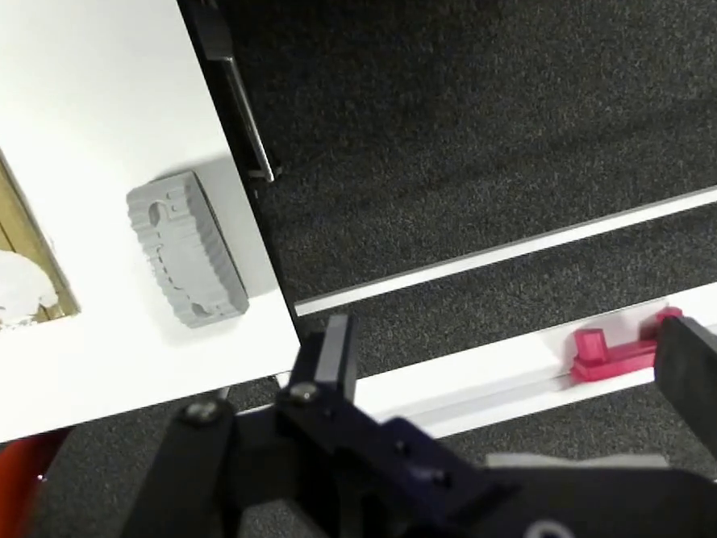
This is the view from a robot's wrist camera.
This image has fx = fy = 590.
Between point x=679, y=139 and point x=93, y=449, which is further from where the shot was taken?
point x=93, y=449

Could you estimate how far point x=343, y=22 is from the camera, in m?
1.27

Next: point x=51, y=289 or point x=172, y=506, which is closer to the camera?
point x=172, y=506

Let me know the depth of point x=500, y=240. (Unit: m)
1.46

